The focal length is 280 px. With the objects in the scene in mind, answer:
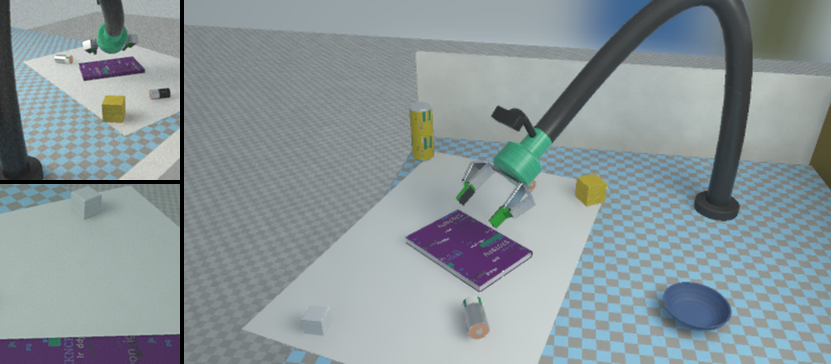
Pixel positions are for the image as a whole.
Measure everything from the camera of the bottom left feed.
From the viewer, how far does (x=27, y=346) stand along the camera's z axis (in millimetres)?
245

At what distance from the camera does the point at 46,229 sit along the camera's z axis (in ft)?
1.293

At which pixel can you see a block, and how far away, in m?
(86,202), 0.395 m

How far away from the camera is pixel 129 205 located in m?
0.449

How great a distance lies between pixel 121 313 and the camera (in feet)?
0.969

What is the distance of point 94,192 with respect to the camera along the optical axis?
16.11 inches
